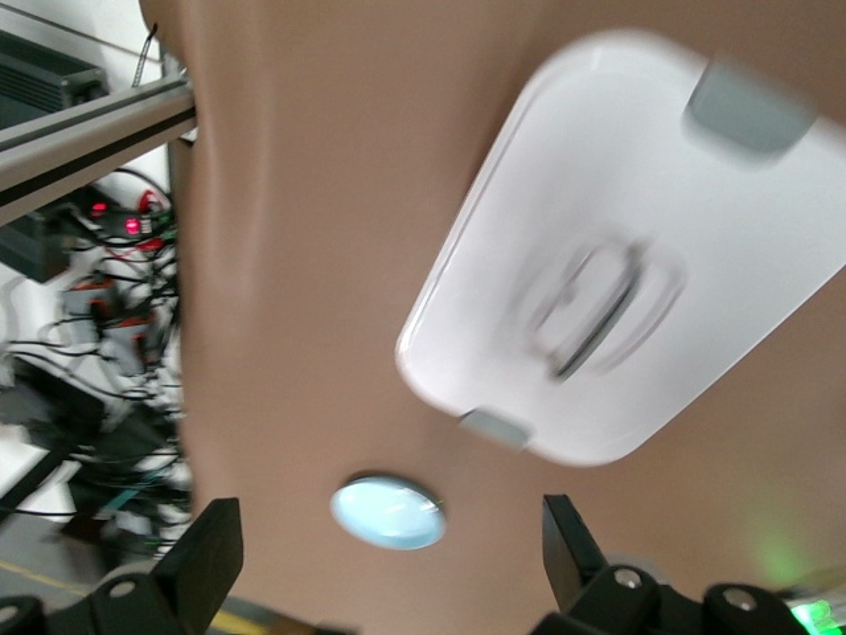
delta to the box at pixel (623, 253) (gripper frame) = 14.9 centimetres to the right, 8.3 centimetres up, 19.8 centimetres forward.
